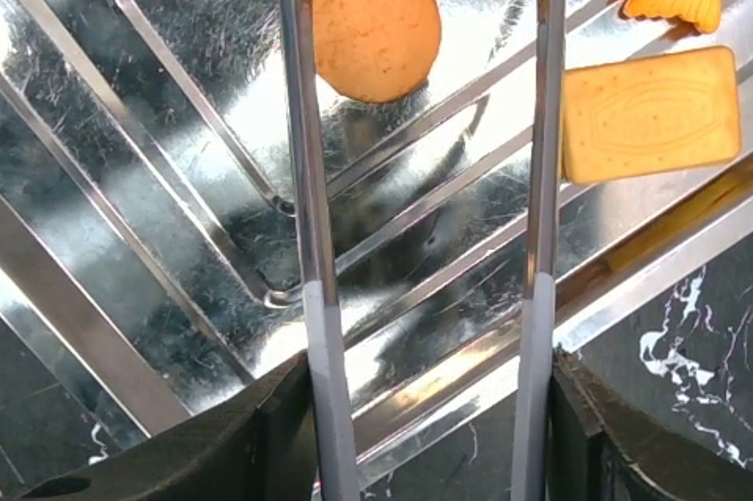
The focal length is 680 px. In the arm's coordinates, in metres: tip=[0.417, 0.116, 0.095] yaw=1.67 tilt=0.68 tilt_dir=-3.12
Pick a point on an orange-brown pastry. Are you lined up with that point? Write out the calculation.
Orange-brown pastry: pixel (374, 5)
Spot straight below the gripper: (424, 290)
Error right in the picture ≈ -0.013 m
Error up in the picture ≈ 0.087 m
Picture right, in the arm's axes = (cos(yaw), sin(yaw)) = (cos(1.67), sin(1.67)) = (-0.099, 0.995)
Picture up, in the arm's axes = (-sin(yaw), cos(yaw)) = (-0.995, -0.099)
Move = error right · picture right + error up · picture up = -0.013 · (-0.099, 0.995) + 0.087 · (-0.995, -0.099) = (-0.085, -0.022) m
Target = tip + move = (0.417, 0.116) + (-0.085, -0.022) = (0.332, 0.094) m
Length of the move = √((-0.085)² + (-0.022)²) = 0.088 m
Lined up (within 0.02 m)? 0.088 ≥ 0.02, so no
